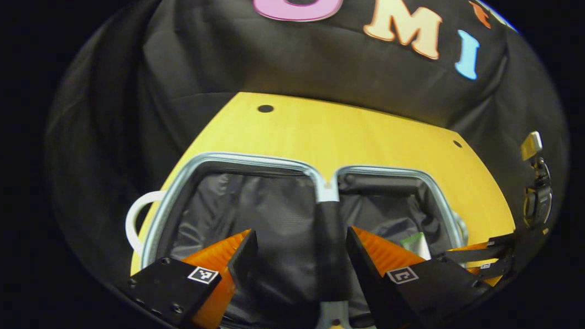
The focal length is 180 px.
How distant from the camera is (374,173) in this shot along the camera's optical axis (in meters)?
0.272

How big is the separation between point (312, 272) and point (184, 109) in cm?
74.0

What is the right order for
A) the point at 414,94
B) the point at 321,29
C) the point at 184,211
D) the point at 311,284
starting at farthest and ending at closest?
the point at 414,94
the point at 321,29
the point at 184,211
the point at 311,284

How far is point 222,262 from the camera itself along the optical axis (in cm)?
8.8

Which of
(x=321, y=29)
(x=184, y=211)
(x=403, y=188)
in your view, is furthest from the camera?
(x=321, y=29)

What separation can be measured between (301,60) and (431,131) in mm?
628

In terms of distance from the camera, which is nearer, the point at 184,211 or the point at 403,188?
the point at 184,211

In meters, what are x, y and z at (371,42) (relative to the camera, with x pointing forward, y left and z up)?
(0.393, -0.241, 0.438)

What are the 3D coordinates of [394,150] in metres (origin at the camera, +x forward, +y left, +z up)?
(0.442, -0.288, 0.042)

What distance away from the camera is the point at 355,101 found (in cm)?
59.6

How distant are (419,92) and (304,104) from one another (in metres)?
0.471

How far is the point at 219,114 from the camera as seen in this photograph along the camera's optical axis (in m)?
0.485

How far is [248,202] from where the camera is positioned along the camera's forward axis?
24.8 cm

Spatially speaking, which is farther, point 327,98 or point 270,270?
point 327,98

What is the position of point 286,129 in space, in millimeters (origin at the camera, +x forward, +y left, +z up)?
(455, 15, 103)

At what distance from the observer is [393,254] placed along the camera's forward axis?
0.087m

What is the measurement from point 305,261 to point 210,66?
68.4 centimetres

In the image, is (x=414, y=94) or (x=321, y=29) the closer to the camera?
(x=321, y=29)

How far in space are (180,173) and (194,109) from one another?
0.510m

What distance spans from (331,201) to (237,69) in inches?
22.37

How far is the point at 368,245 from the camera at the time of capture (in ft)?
0.340

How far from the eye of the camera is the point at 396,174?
0.271 m

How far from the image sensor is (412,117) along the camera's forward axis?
61.7cm
